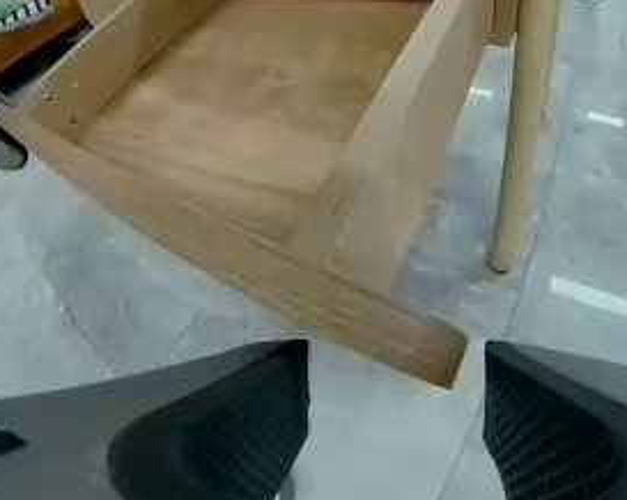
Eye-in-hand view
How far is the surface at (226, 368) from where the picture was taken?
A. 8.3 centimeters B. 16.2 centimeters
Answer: A
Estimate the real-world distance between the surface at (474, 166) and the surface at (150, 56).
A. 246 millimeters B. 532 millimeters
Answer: B
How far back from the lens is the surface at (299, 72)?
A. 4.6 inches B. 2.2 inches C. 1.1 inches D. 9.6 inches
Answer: D
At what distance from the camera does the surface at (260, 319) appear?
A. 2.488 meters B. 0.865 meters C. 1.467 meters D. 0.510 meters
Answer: D
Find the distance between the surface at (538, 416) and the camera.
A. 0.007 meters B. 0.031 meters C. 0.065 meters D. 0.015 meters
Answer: C
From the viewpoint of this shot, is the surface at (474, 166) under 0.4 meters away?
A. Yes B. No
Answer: B
